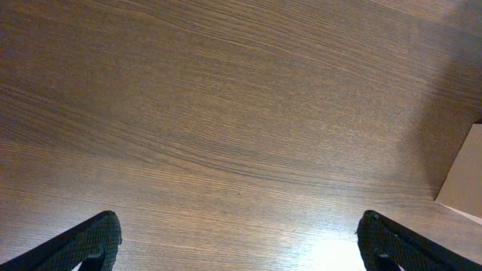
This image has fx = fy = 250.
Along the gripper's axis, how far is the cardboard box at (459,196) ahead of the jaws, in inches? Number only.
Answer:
8.3
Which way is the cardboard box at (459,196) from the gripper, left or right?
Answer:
right
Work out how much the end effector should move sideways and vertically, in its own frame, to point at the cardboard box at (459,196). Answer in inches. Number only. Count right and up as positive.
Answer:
[12.6, -6.5]
